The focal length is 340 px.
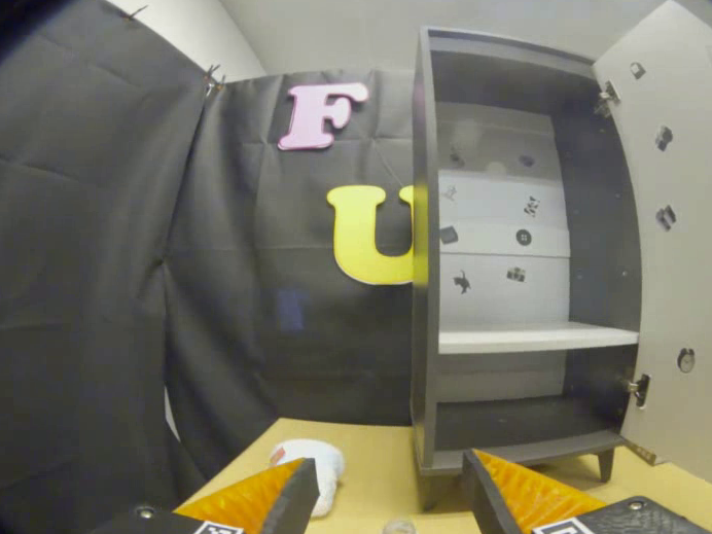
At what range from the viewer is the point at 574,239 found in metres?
0.680

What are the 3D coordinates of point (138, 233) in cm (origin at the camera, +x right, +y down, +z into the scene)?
(-66.4, -13.3, 83.7)

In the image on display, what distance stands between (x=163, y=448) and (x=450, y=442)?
2.788 ft

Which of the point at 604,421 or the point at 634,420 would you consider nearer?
the point at 634,420

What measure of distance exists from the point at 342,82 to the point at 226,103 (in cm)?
46.2

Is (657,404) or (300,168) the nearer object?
(657,404)

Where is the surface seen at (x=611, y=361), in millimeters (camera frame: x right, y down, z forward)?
(500, 201, 475)

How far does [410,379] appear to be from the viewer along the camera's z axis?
883mm

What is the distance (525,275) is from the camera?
0.714 m

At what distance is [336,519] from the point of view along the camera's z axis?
40.8 cm

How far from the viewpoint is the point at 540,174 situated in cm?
74.1

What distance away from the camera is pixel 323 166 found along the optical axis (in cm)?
101.8

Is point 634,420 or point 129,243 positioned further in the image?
point 129,243

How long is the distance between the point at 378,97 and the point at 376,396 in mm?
1162

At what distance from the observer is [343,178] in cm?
100.2

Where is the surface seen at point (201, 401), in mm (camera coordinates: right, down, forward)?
(-507, 468, 881)

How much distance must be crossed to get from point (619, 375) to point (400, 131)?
101.5cm

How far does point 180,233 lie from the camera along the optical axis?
981 millimetres

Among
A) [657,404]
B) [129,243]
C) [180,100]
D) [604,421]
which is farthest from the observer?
[180,100]

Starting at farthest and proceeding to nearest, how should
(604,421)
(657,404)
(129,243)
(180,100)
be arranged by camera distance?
(180,100) → (129,243) → (604,421) → (657,404)

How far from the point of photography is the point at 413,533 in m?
0.192

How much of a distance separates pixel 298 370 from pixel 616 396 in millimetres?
826

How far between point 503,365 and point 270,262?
717 mm
